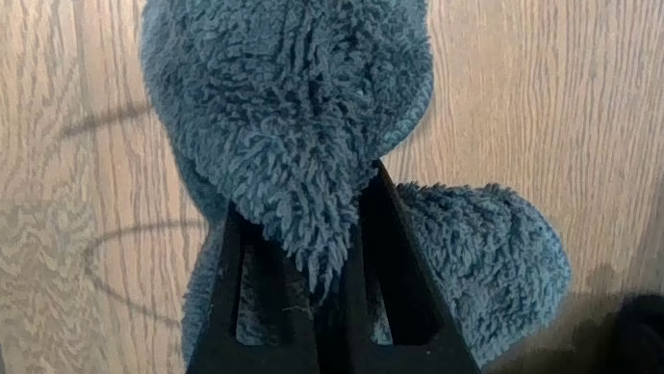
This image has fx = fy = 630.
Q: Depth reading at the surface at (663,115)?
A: The surface at (663,115) sits about 20.4 inches away.
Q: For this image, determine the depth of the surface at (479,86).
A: About 19.4 inches.
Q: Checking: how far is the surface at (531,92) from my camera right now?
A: Maybe 19.6 inches.
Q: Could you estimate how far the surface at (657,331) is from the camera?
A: 20.5 inches from the camera.
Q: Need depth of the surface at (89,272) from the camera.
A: 20.5 inches from the camera.
